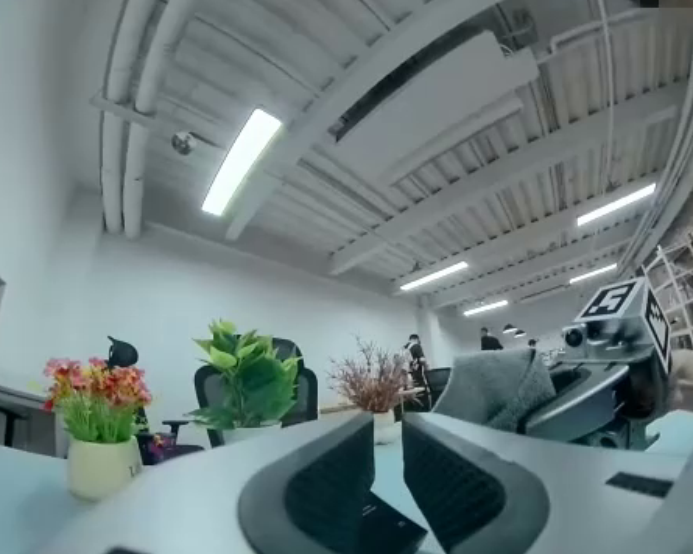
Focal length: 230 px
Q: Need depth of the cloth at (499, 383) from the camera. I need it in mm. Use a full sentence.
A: The cloth at (499, 383) is at a depth of 130 millimeters.
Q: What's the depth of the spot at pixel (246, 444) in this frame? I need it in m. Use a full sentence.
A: Along the camera's viewing axis, the spot at pixel (246, 444) is 0.070 meters out.
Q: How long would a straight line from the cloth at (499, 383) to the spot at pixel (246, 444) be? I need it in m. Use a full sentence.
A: The distance of the cloth at (499, 383) from the spot at pixel (246, 444) is about 0.153 meters.
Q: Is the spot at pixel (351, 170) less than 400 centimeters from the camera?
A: Yes
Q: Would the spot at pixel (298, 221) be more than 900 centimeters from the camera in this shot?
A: No
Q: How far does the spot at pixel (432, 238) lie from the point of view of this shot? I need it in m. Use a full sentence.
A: Looking through the camera, the spot at pixel (432, 238) is about 4.214 meters away.
